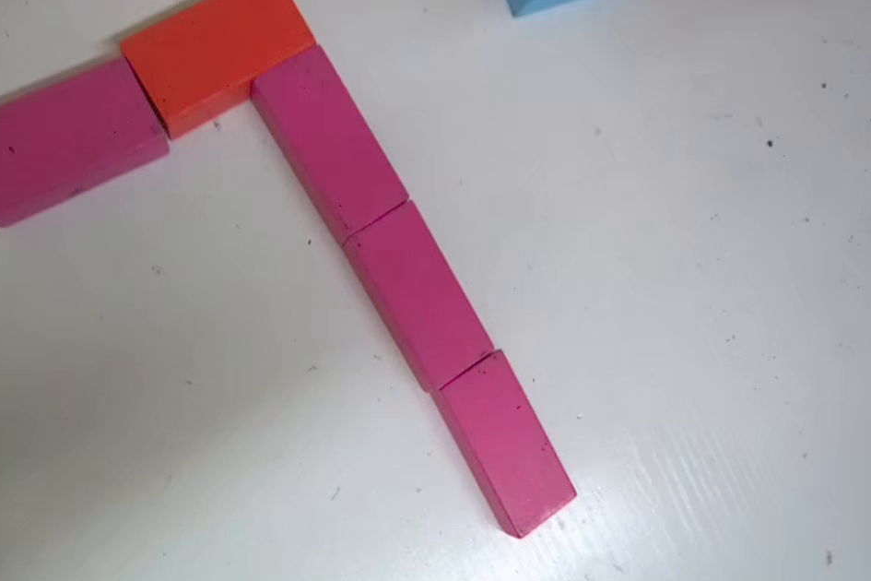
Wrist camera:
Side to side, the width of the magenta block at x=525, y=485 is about 3.0 cm.
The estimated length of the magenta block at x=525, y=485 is 5.9 cm.
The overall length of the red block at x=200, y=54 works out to 5.9 cm.
